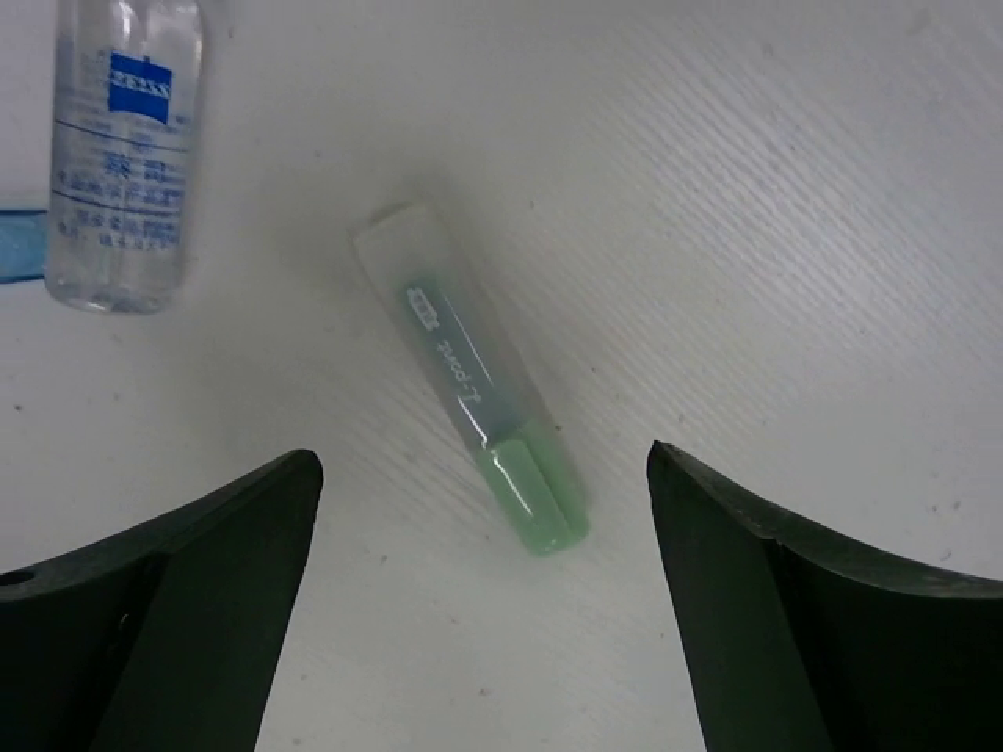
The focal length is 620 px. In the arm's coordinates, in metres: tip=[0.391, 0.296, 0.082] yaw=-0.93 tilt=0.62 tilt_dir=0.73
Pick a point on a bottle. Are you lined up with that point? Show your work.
Bottle: at (127, 54)
Spot straight below the gripper: (494, 412)
Offset right in the picture: about -0.088 m
Offset up in the picture: about 0.097 m
Picture right, in the arm's axes = (cos(yaw), sin(yaw)) = (cos(-0.93), sin(-0.93)) = (0.598, -0.802)
Picture up, in the arm's axes = (-sin(yaw), cos(yaw)) = (0.802, 0.598)
Move = offset right * picture right + offset up * picture up = -0.088 * (0.598, -0.802) + 0.097 * (0.802, 0.598) = (0.025, 0.129) m
New position = tip + move = (0.391, 0.296) + (0.025, 0.129) = (0.416, 0.425) m
Length of the move = sqrt(0.025^2 + 0.129^2) = 0.131 m
Lined up (within 0.02 m)? 0.131 >= 0.02, so no
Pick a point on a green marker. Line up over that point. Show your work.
Green marker: at (475, 372)
Spot straight below the gripper: (494, 412)
Offset right in the picture: about -0.005 m
Offset up in the picture: about 0.013 m
Picture right, in the arm's axes = (cos(yaw), sin(yaw)) = (cos(-0.93), sin(-0.93)) = (0.598, -0.802)
Picture up, in the arm's axes = (-sin(yaw), cos(yaw)) = (0.802, 0.598)
Move = offset right * picture right + offset up * picture up = -0.005 * (0.598, -0.802) + 0.013 * (0.802, 0.598) = (0.007, 0.012) m
New position = tip + move = (0.391, 0.296) + (0.007, 0.012) = (0.398, 0.308) m
Length of the move = sqrt(0.007^2 + 0.012^2) = 0.014 m
Already lined up (within 0.02 m)? 0.014 < 0.02, so yes
